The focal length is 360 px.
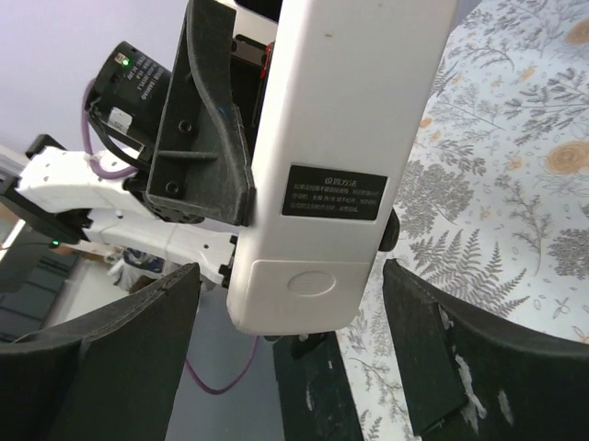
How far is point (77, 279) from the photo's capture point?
7.895 feet

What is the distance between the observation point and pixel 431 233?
17.63 inches

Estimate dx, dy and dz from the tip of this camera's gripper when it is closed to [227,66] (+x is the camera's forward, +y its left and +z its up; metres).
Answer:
(0.007, 0.028, 0.088)

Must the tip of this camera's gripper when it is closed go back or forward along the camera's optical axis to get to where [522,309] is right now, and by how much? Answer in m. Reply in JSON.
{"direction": "forward", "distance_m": 0.176}

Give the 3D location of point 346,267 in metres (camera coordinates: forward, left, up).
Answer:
(0.134, -0.019, -0.016)

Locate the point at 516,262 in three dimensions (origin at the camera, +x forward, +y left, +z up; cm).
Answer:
(34.9, -21.6, -3.7)

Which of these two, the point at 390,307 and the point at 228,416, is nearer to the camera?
the point at 390,307

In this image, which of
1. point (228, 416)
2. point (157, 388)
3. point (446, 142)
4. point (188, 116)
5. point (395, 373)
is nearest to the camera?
point (157, 388)

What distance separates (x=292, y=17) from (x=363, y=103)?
0.031 m

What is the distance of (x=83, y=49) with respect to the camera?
60.4 cm

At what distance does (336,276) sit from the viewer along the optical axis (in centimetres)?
13.4

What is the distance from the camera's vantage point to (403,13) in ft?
0.338

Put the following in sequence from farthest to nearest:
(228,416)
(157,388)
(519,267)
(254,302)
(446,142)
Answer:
(228,416) → (446,142) → (519,267) → (254,302) → (157,388)

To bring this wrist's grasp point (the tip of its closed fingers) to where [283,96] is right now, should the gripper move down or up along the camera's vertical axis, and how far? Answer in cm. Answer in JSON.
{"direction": "up", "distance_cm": 5.6}

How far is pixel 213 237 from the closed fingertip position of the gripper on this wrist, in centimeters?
37.4

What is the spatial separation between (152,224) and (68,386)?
17.74 inches

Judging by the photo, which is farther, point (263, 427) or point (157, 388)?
point (263, 427)

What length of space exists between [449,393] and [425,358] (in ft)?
0.051

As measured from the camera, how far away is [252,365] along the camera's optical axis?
1.972 feet

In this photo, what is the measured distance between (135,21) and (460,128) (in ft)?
1.767

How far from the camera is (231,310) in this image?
133 millimetres

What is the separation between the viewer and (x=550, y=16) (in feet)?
1.548

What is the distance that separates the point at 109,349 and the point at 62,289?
2722mm

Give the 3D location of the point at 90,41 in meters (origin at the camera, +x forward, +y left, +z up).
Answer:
(0.599, 0.342, 0.307)

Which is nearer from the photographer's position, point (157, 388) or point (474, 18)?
point (157, 388)

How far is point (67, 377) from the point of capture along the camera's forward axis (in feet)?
0.204

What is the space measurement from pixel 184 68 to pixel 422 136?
465 millimetres
